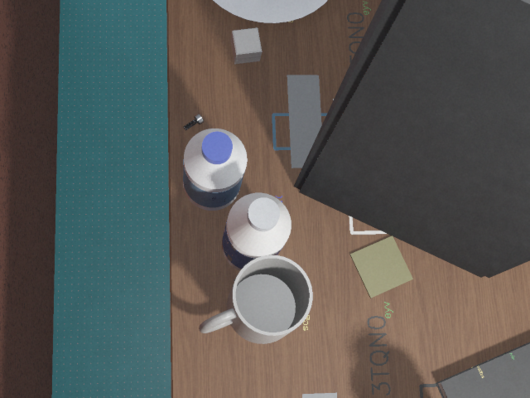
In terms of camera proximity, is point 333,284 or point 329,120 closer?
point 329,120

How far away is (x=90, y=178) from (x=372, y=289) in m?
1.059

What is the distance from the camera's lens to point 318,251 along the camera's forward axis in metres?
0.951

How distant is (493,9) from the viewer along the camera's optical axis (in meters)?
0.482

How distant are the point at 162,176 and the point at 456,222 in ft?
3.712

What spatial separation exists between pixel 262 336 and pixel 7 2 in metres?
0.775

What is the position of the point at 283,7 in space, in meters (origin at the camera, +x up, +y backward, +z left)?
(0.227, -1.006, -0.022)

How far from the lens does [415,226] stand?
35.34 inches

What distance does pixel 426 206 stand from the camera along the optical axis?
82.7 cm

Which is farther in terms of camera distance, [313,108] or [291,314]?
[313,108]

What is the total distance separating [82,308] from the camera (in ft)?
5.886

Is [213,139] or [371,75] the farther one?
[213,139]

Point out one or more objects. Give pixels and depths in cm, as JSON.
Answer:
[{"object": "mug", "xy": [265, 301], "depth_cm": 92.7}]

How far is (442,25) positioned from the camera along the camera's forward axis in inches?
20.47

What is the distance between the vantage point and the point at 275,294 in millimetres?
930

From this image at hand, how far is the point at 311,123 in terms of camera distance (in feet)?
3.237

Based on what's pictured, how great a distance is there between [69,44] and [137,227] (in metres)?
0.455

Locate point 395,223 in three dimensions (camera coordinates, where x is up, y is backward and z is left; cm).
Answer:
(-2.6, -91.6, -14.1)
